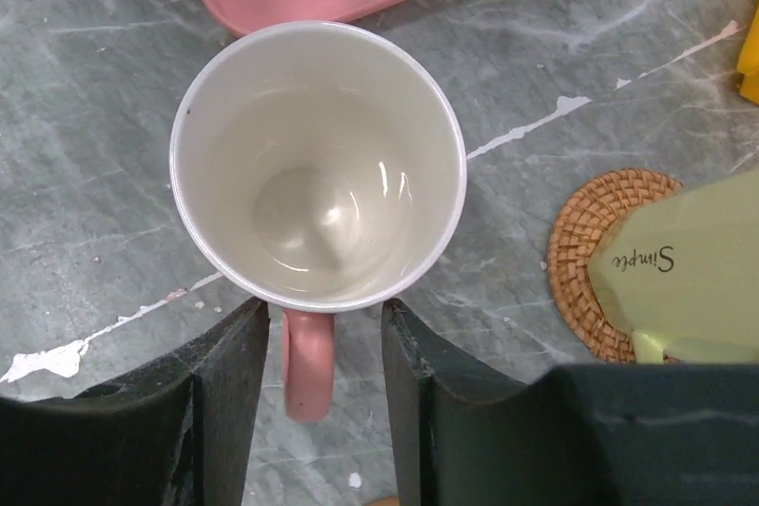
the pale pink handled mug z-depth:
17 cm.
the pale pink handled mug aperture needed:
7 cm.
camera range to the woven coaster at pixel (624, 189):
24 cm.
